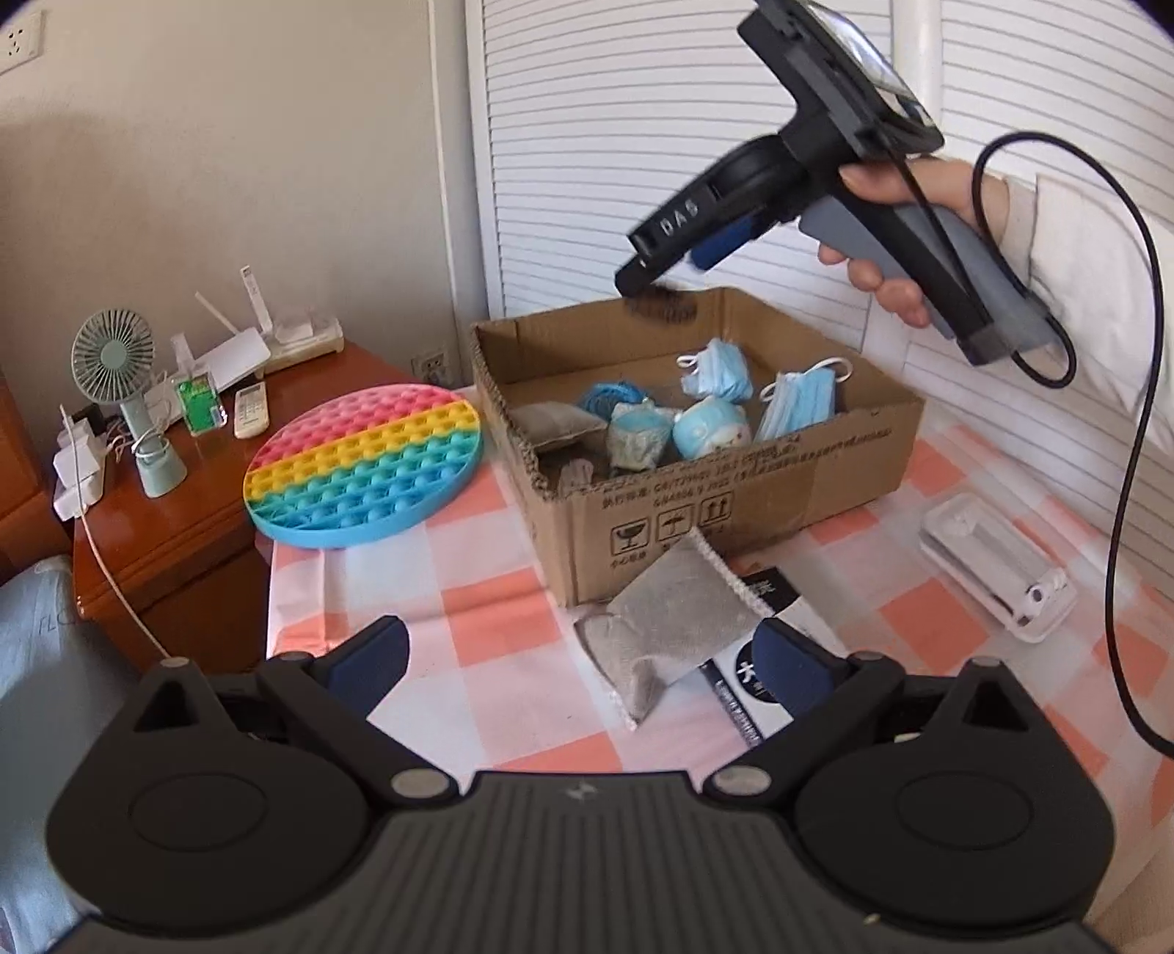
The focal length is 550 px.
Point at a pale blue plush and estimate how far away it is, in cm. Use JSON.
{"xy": [710, 434], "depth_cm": 32.2}
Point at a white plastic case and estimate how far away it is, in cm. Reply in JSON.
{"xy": [991, 573], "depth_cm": 26.2}
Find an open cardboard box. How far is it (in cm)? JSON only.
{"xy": [734, 500], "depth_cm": 28.0}
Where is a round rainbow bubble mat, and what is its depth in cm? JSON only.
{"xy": [364, 463], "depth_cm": 38.3}
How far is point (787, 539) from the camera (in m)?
0.323
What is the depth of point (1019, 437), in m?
0.431
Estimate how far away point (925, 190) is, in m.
0.158
